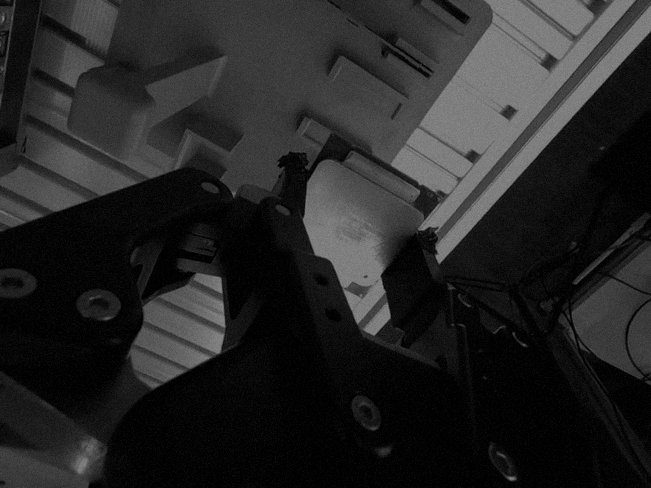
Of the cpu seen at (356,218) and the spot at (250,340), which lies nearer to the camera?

the spot at (250,340)

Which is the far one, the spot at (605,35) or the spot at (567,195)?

the spot at (567,195)

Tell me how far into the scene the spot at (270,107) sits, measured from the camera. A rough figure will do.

approximately 0.30 metres

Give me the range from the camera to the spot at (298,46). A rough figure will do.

approximately 0.27 metres

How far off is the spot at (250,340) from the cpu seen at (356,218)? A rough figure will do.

approximately 0.08 metres

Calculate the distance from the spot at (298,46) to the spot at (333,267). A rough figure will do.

approximately 0.23 metres

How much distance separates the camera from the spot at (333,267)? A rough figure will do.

approximately 0.09 metres

